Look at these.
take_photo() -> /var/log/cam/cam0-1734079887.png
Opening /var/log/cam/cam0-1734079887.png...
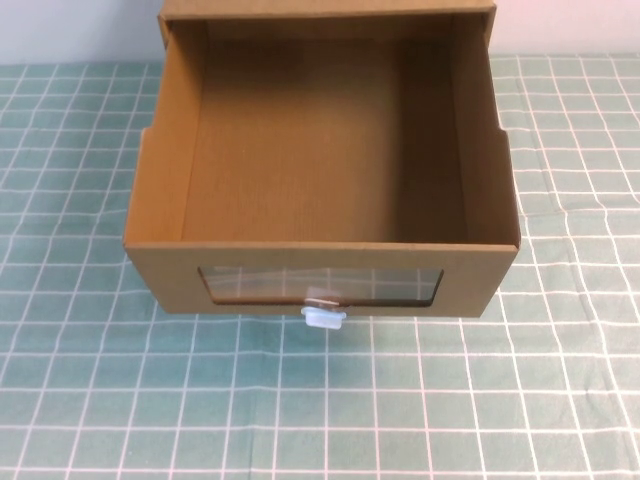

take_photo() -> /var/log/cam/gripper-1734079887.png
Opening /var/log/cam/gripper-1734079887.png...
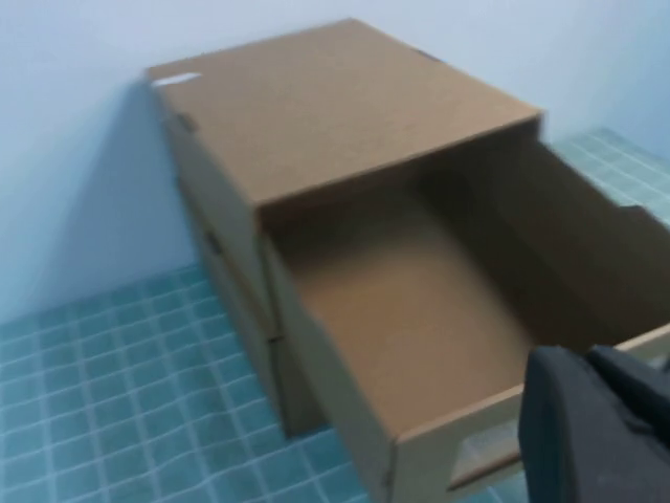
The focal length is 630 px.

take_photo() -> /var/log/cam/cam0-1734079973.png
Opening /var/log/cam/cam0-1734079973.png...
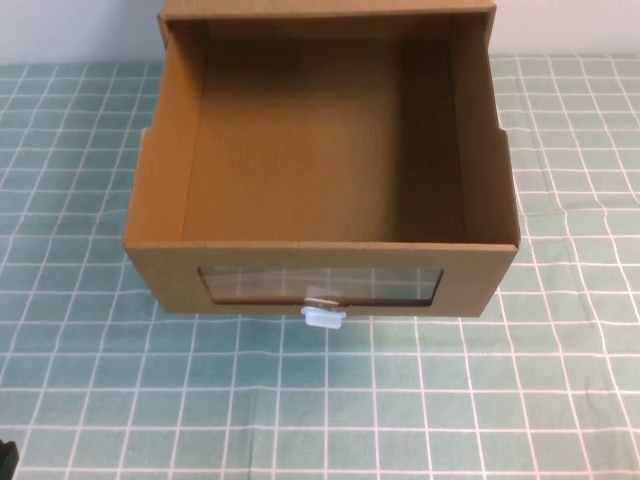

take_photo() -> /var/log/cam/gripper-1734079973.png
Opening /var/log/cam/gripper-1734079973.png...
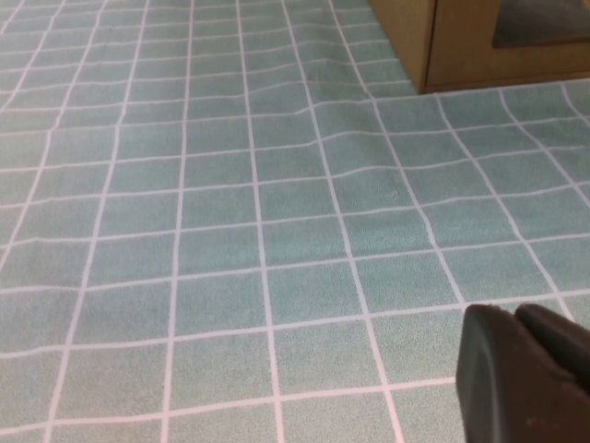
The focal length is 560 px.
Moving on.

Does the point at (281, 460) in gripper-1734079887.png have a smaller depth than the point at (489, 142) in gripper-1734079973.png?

nope

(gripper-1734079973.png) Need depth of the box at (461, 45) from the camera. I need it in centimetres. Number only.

40.4

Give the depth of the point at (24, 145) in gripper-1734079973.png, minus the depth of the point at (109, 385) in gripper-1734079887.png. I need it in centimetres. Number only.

-31.1

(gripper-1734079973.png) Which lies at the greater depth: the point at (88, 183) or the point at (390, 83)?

point at (390, 83)

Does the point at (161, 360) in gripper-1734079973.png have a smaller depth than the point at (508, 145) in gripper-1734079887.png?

yep

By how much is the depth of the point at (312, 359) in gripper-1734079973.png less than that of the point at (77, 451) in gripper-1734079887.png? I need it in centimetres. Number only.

38.3

